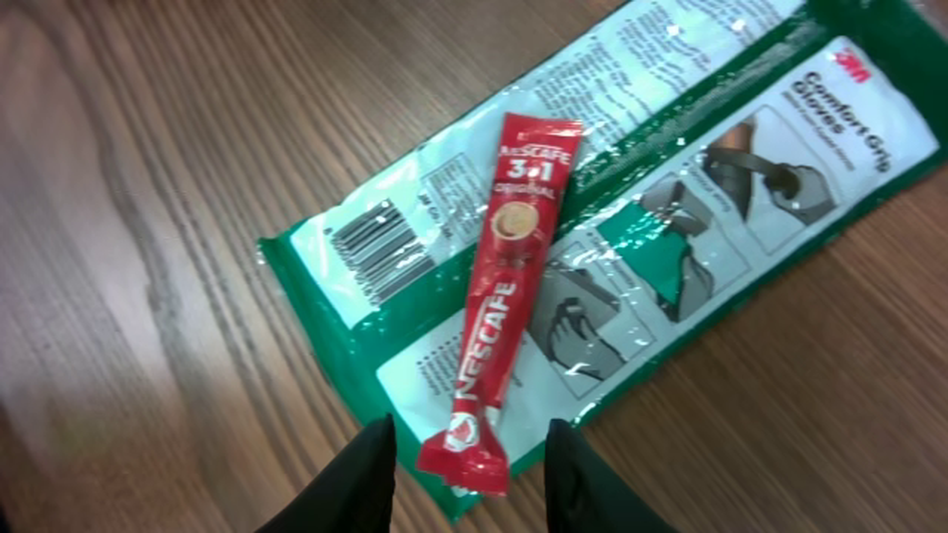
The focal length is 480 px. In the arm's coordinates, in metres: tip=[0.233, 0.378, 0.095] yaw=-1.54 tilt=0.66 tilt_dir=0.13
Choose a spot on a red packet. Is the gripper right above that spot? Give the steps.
Red packet: pixel (462, 456)
Spot straight below the gripper: (485, 414)
Offset right in the picture: about -0.007 m
Offset up in the picture: about -0.014 m
Picture right, in the arm's axes = (cos(yaw), sin(yaw)) = (cos(-1.54), sin(-1.54)) = (0.031, -1.000)
Picture up, in the arm's axes = (-sin(yaw), cos(yaw)) = (1.000, 0.031)
Move = offset right * picture right + offset up * picture up = -0.007 * (0.031, -1.000) + (-0.014) * (1.000, 0.031) = (-0.014, 0.007) m
New position = tip + move = (0.233, 0.378) + (-0.014, 0.007) = (0.219, 0.385) m
Length of the move = sqrt((-0.014)^2 + 0.007^2) = 0.016 m
Lined up (within 0.02 m)? 0.016 < 0.02, so yes
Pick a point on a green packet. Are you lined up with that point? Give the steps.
Green packet: pixel (759, 105)
Spot straight below the gripper: (485, 414)
Offset right in the picture: about 0.111 m
Offset up in the picture: about 0.121 m
Picture right, in the arm's axes = (cos(yaw), sin(yaw)) = (cos(-1.54), sin(-1.54)) = (0.031, -1.000)
Picture up, in the arm's axes = (-sin(yaw), cos(yaw)) = (1.000, 0.031)
Move = offset right * picture right + offset up * picture up = 0.111 * (0.031, -1.000) + 0.121 * (1.000, 0.031) = (0.124, -0.107) m
New position = tip + move = (0.233, 0.378) + (0.124, -0.107) = (0.357, 0.271) m
Length of the move = sqrt(0.124^2 + (-0.107)^2) = 0.164 m
Lined up (within 0.02 m)? 0.164 >= 0.02, so no
